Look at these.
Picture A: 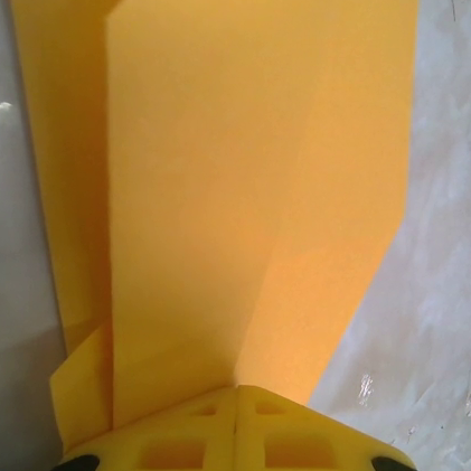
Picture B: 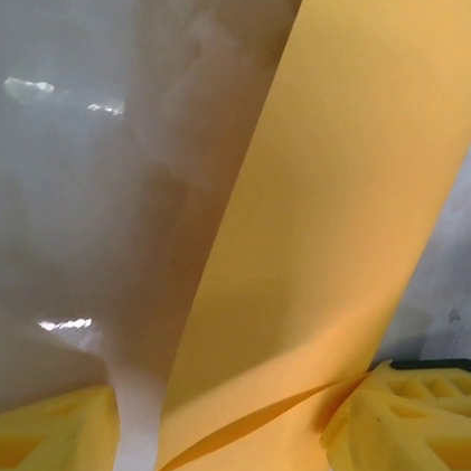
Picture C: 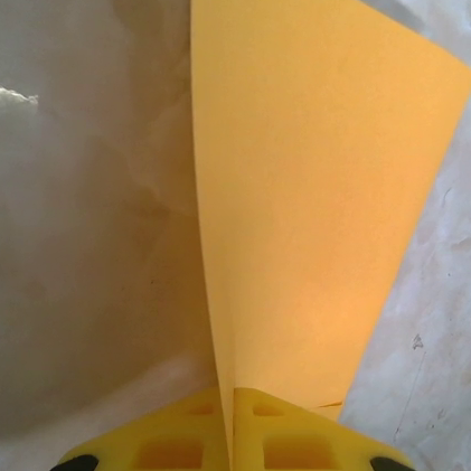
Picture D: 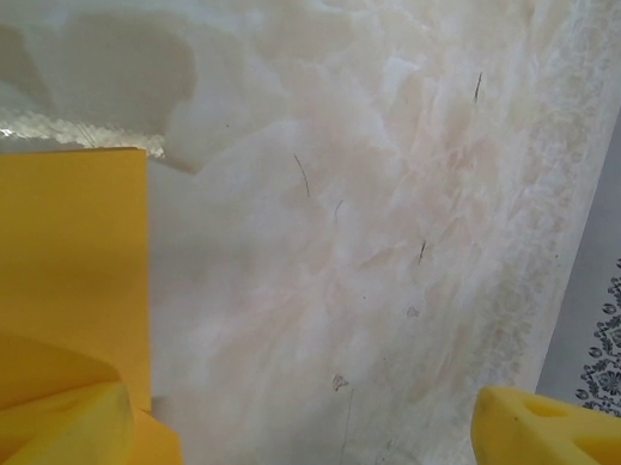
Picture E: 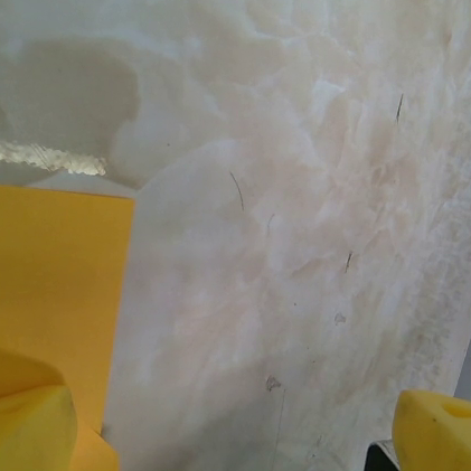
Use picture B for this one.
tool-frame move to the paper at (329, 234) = 23 millimeters to the right, 27 millimeters up, 30 millimeters forward
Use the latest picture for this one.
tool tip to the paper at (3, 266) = 54 millimeters
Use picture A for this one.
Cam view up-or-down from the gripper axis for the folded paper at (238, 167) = up
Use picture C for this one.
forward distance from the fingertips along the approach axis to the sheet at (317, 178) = 42 millimeters
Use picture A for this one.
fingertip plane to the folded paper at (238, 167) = 6 millimeters
